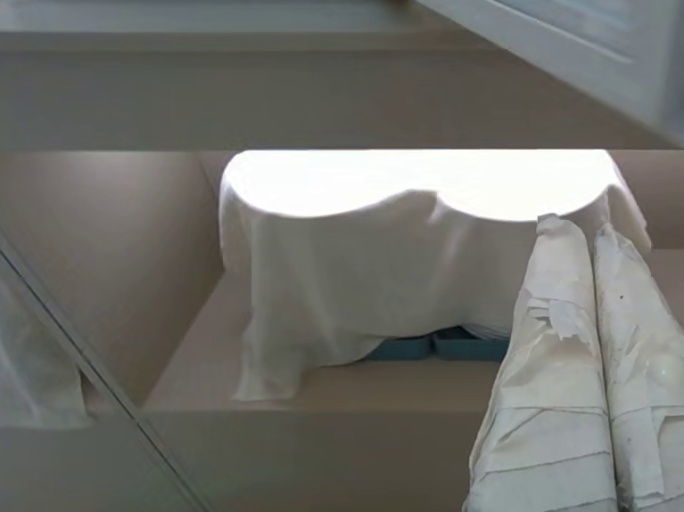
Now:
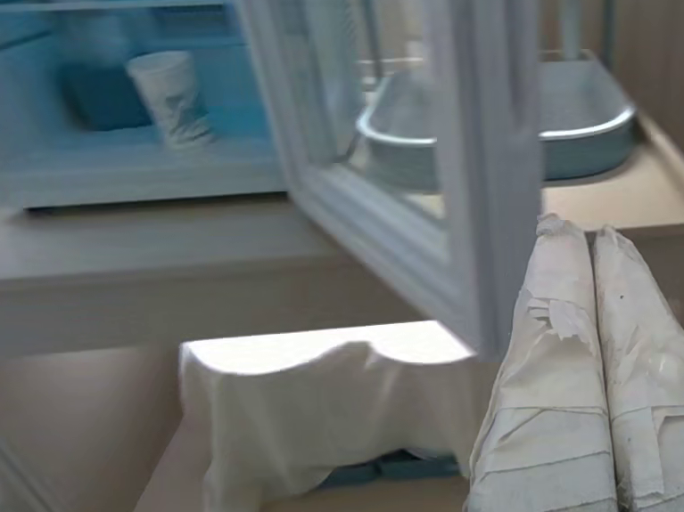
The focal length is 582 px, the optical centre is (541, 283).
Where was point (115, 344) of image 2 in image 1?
[139, 143]
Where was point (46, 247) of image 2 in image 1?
[53, 8]
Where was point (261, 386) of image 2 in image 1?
[308, 233]
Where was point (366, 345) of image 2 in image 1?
[431, 195]
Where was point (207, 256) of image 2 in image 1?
[251, 26]
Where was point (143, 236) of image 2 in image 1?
[172, 4]
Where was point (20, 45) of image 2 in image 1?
out of view
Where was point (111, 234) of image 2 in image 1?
[133, 0]
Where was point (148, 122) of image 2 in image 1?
out of view
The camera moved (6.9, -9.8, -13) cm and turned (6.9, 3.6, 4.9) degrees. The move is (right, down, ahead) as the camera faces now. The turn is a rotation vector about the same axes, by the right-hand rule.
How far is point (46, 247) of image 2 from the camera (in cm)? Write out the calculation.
Same point in image 1: (53, 8)
Lens distortion: small
Corrected for the turn = (53, 8) rotated by (-6.9, -3.6, -4.9) degrees = (-8, 120)
Parallax in y = 120 - 247 = -127 px
Pixels from centre = 120 - 283 = -163 px
Depth = (focal length × move down - pixels from centre × move ahead) / parallax = (582 × (-9.8) - (-163) × (-13)) / (-127) = (-5703.6 - 2119) / (-127) = -7822.6 / (-127) = 61.6 cm
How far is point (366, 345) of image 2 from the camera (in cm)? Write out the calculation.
Same point in image 1: (431, 195)
Lens distortion: small
Corrected for the turn = (431, 195) rotated by (-6.9, -3.6, -4.9) degrees = (390, 276)
Parallax in y = 276 - 345 = -69 px
Pixels from centre = 276 - 283 = -7 px
Depth = (focal length × move down - pixels from centre × move ahead) / parallax = (582 × (-9.8) - (-7) × (-13)) / (-69) = (-5703.6 - 91) / (-69) = -5794.6 / (-69) = 84.0 cm
